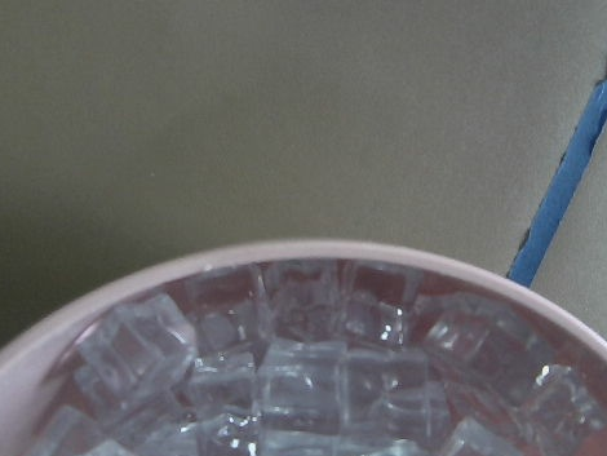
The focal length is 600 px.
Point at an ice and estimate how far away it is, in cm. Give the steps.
Location: (304, 292)
Opposite edges: (270, 303), (338, 299)
Size in pixels = sqrt((338 - 270)^2 + (303 - 299)^2) = 68 px
Real size ≈ 2.0 cm
Depth = focal length * real size / size in pixels = 600 * 2.0 / 68 = 17.6 cm
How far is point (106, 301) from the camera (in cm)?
12.3
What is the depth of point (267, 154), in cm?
22.0
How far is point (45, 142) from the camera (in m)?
0.21
